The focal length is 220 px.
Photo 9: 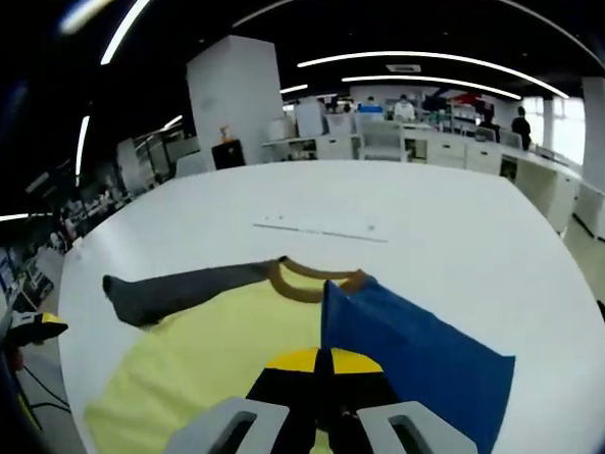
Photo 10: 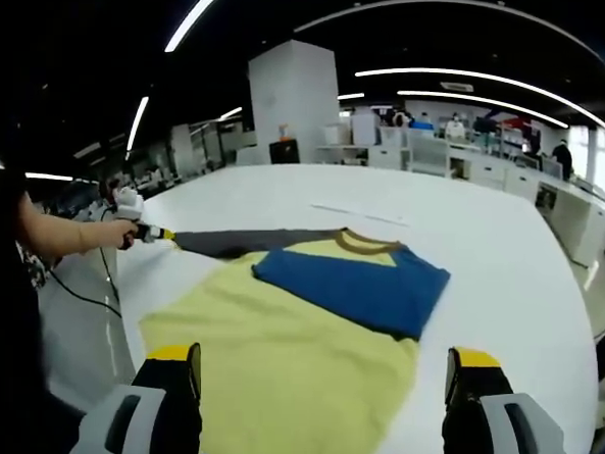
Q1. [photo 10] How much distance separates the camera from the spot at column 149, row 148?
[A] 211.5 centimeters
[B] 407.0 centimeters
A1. B

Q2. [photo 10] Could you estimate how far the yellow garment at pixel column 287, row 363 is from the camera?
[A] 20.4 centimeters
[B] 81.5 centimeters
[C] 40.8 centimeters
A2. A

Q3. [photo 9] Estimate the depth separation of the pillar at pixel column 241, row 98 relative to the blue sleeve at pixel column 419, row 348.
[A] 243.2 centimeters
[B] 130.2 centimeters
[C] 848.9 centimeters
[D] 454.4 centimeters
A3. A

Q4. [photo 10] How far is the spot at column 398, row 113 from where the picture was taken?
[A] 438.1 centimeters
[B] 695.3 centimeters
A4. A

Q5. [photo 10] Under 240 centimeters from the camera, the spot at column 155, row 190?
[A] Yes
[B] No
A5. B

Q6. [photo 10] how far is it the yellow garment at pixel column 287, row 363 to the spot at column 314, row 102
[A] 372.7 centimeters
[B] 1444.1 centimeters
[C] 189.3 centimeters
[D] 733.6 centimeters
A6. A

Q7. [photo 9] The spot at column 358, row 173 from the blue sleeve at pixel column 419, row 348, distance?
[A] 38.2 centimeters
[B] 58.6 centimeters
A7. B

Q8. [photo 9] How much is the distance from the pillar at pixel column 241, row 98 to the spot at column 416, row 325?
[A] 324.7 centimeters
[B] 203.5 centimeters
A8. A

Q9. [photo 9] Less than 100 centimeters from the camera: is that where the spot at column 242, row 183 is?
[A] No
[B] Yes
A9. B

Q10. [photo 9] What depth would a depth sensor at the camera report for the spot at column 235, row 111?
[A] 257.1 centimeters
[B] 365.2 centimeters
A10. A

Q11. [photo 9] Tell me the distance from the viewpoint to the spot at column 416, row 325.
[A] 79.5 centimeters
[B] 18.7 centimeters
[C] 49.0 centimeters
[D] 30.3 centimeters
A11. B

